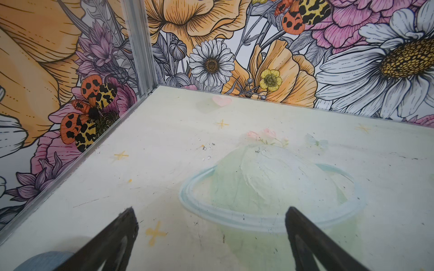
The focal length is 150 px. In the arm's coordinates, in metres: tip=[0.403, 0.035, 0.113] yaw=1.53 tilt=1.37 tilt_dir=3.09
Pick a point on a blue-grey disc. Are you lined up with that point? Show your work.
Blue-grey disc: at (44, 258)
Spot straight below the gripper: (204, 266)
Offset right in the picture ≈ -0.140 m
Offset up in the picture ≈ -0.002 m
Picture right, in the arm's axes = (cos(yaw), sin(yaw)) = (cos(1.53), sin(1.53)) = (0.041, 0.999)
Picture up, in the arm's axes = (-sin(yaw), cos(yaw)) = (-0.999, 0.041)
Move = offset right * picture right + offset up * picture up = -0.140 * (0.041, 0.999) + (-0.002) * (-0.999, 0.041) = (-0.004, -0.140) m
Target = tip + move = (0.403, 0.035) + (-0.004, -0.140) = (0.399, -0.105) m
Distance to move = sqrt((-0.004)^2 + (-0.140)^2) = 0.140 m
Lined up (within 0.02 m)? 0.140 >= 0.02, so no
